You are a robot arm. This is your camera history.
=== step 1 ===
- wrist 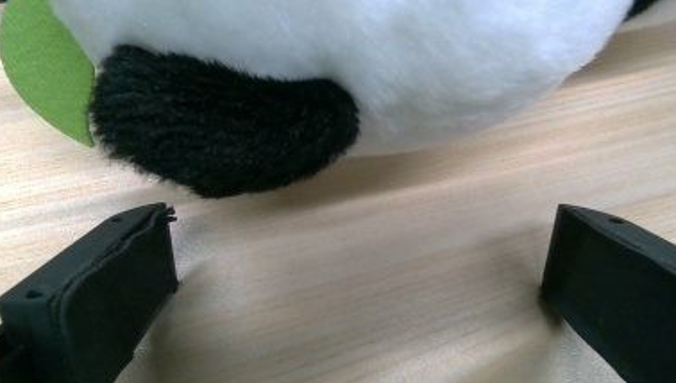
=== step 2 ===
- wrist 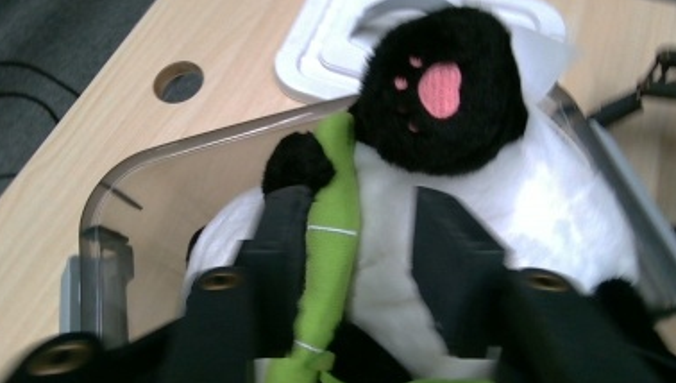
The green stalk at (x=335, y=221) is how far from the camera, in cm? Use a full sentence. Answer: From the viewpoint of this photo, the green stalk at (x=335, y=221) is 13.8cm away.
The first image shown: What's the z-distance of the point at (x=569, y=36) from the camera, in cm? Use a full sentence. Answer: Looking through the camera, the point at (x=569, y=36) is about 6.2cm away.
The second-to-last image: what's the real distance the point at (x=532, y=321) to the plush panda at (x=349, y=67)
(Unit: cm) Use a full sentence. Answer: distance from the point at (x=532, y=321) to the plush panda at (x=349, y=67) is roughly 7.6cm
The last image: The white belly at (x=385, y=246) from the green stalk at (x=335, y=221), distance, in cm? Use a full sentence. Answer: The Euclidean distance from the white belly at (x=385, y=246) to the green stalk at (x=335, y=221) measures 2.0cm.
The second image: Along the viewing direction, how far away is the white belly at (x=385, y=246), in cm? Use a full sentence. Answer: The scene depth at the white belly at (x=385, y=246) is 13.7cm.
